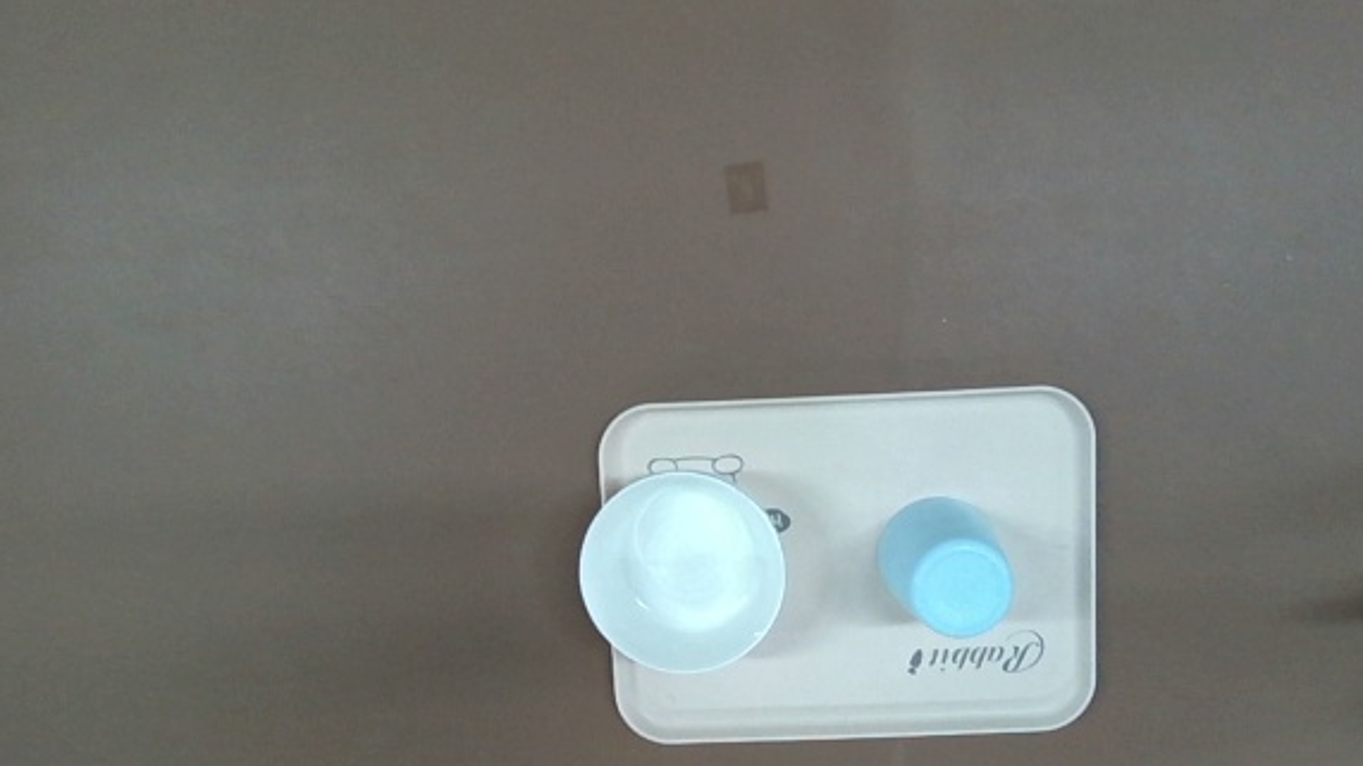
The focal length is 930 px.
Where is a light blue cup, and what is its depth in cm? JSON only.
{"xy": [944, 561], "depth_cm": 48.8}
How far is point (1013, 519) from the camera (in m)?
0.58
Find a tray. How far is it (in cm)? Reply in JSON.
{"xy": [848, 669], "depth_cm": 59.5}
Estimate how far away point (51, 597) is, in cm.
61.4
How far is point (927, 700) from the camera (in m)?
0.59
